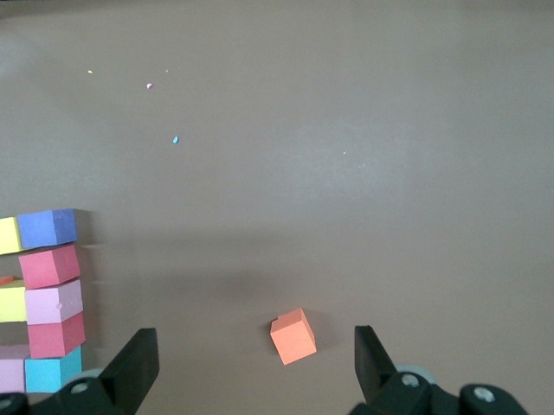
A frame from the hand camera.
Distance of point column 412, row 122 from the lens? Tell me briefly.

23.3 inches from the camera.

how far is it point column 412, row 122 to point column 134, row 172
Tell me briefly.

Roughly 20.1 inches in a straight line.

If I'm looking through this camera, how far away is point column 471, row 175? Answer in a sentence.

Point column 471, row 175 sits about 23.3 inches away.

